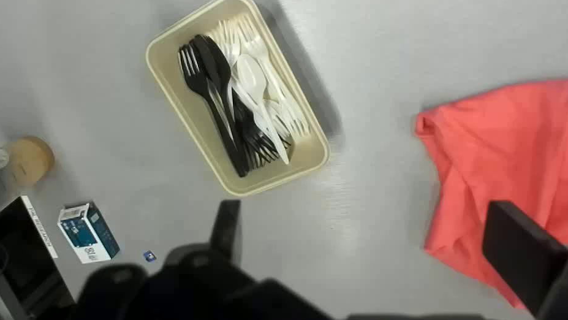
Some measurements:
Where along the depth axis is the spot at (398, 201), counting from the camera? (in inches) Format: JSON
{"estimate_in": 22.8}

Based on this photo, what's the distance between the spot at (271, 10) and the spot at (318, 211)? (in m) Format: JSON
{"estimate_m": 0.270}

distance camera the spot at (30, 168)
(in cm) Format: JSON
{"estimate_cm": 64.9}

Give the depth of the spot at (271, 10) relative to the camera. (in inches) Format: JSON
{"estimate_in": 20.1}

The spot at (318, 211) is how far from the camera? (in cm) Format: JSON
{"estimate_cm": 61.4}

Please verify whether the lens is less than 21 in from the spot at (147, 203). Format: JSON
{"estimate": false}

